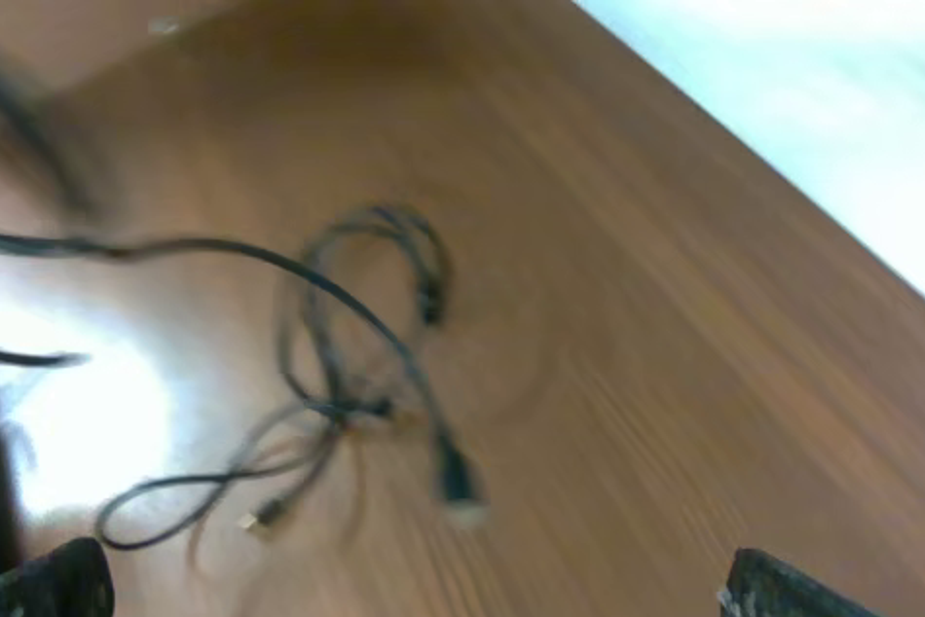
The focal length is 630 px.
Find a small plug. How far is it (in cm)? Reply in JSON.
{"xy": [464, 503], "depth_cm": 47.1}
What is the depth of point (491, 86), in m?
0.670
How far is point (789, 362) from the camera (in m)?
0.467
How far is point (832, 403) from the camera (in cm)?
44.7
